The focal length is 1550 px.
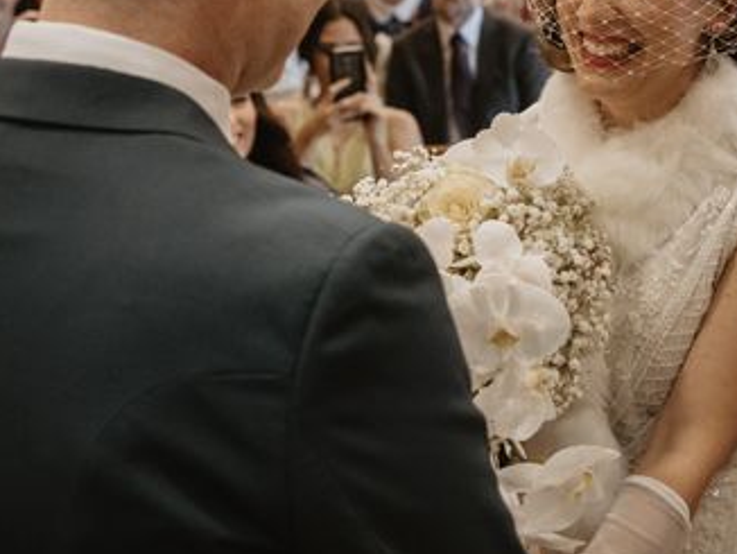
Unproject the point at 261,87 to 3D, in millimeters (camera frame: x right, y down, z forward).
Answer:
(-85, -151, 1230)

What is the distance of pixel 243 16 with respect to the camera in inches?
44.5

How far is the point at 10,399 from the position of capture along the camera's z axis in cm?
106

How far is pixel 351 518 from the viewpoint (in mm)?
1044

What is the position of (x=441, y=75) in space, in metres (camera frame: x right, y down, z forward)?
(0.25, -0.70, 5.33)

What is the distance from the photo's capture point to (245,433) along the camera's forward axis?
3.35 feet

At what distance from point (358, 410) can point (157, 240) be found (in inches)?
6.8

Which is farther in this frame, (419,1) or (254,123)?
(419,1)

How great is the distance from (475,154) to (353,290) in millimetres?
852

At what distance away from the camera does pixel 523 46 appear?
17.2ft

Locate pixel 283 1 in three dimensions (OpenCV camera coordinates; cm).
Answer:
(-6, -21, 115)

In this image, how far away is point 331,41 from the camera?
16.0 feet

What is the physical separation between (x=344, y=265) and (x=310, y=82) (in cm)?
403

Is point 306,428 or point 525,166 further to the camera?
point 525,166

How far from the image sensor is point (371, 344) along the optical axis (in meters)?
1.03

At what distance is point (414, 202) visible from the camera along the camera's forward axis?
1811 millimetres

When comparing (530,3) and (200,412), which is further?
(530,3)

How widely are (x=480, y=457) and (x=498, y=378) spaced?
558 millimetres

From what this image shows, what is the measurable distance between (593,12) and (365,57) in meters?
2.87

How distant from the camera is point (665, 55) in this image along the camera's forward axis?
6.29ft

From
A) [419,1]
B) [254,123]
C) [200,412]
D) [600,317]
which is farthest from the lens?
[419,1]

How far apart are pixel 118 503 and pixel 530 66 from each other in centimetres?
432

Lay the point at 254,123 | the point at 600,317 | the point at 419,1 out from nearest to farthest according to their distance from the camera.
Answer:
the point at 600,317
the point at 254,123
the point at 419,1
